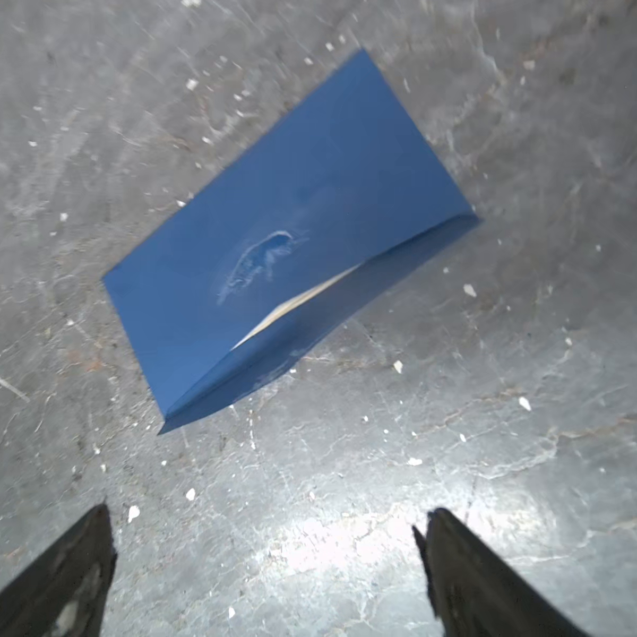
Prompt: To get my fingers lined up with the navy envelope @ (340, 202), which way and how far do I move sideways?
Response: Right: 0.043 m

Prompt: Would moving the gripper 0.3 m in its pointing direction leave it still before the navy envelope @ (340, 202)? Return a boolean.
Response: False

